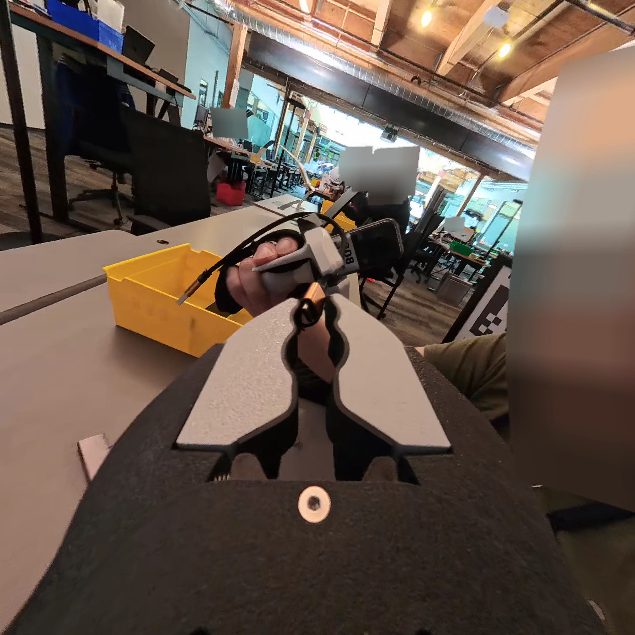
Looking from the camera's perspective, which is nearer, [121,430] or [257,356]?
[257,356]

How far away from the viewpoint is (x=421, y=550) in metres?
0.044

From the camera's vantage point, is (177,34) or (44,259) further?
(177,34)

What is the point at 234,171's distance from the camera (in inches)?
181.78

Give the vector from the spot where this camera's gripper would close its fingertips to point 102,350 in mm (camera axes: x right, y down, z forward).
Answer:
(-314, 57, 246)

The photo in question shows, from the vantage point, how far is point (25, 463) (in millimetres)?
253

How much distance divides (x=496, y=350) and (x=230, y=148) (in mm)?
4329

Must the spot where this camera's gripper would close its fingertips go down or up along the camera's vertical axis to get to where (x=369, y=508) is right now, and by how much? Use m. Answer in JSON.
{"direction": "down", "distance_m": 0.044}

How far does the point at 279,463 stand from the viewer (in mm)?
335

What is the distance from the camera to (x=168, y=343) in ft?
1.436

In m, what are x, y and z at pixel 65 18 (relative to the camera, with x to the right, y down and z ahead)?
(-1.440, -1.711, 1.523)

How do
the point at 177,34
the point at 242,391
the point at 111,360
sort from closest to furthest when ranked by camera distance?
the point at 242,391
the point at 111,360
the point at 177,34

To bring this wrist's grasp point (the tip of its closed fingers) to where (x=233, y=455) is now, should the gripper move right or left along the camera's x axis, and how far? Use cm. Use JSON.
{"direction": "left", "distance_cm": 1.8}

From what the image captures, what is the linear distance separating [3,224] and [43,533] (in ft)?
8.498

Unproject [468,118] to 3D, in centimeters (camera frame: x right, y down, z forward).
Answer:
(271.9, -356.9, 478.8)

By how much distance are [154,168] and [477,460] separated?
1565 millimetres

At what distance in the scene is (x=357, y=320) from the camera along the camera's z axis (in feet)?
0.354

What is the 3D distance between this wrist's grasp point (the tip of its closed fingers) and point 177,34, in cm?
762.7

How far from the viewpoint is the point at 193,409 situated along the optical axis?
0.071 metres

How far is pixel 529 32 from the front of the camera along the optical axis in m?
3.369

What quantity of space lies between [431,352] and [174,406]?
42.9cm

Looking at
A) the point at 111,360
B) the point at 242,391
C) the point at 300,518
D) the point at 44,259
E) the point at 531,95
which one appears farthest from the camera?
the point at 531,95

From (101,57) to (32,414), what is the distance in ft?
8.023

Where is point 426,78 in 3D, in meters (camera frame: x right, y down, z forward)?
(1.938, -4.242, 4.723)

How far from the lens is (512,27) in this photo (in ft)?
11.452

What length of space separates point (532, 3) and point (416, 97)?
1.977 meters

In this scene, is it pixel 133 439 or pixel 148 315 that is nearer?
pixel 133 439
